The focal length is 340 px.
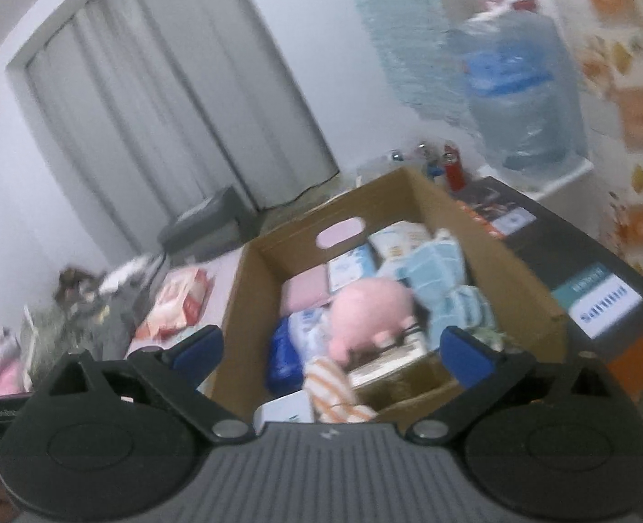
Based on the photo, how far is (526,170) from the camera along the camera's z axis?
64.3cm

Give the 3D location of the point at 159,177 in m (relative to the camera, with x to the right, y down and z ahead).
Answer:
(-1.361, -0.691, 2.570)

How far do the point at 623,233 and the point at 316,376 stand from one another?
1.940 feet

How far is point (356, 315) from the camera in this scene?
0.354 metres

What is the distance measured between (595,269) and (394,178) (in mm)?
321

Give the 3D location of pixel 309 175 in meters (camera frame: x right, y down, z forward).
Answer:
(-0.092, -0.656, 2.548)

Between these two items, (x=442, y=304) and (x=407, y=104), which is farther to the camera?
(x=407, y=104)

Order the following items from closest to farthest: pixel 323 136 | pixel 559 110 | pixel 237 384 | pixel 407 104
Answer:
1. pixel 237 384
2. pixel 559 110
3. pixel 407 104
4. pixel 323 136

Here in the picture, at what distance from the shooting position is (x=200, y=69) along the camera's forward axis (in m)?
2.120

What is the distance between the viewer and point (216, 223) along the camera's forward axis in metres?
2.047

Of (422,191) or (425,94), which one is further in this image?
(425,94)

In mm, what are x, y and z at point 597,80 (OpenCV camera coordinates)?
(415, -270, 328)

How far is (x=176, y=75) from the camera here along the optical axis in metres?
2.145

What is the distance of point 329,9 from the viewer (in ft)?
5.486

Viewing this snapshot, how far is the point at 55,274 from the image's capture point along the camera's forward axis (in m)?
2.642

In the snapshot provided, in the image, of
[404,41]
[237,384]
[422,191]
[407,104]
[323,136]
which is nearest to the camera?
[237,384]

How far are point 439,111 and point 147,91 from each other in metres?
2.188

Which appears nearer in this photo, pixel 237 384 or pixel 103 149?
pixel 237 384

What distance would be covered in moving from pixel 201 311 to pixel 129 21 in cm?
264.9

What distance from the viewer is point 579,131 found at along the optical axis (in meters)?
0.555

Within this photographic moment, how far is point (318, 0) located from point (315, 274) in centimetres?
196.9

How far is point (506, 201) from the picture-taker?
0.587m

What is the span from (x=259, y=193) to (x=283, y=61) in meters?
1.043
